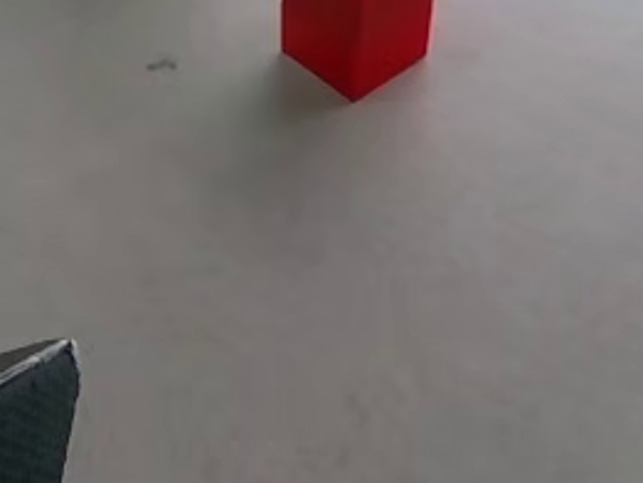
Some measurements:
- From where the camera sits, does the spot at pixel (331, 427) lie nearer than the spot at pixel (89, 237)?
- yes
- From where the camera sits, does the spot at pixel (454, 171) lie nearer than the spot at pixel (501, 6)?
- yes
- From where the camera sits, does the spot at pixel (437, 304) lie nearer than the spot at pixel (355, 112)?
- yes
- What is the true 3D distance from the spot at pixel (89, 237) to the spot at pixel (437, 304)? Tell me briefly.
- About 8.4 centimeters.
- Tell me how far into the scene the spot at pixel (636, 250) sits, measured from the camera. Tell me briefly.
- Depth: 23.1 centimeters.
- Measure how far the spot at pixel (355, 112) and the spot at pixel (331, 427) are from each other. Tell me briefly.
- About 9.7 centimeters.
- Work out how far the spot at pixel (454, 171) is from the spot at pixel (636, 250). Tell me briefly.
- Somewhere around 4.9 centimeters.
